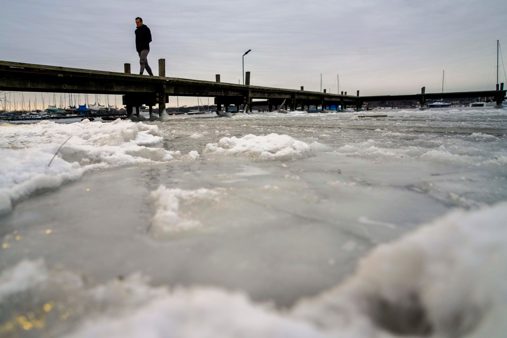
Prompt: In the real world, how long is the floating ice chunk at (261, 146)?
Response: 1.22 m.

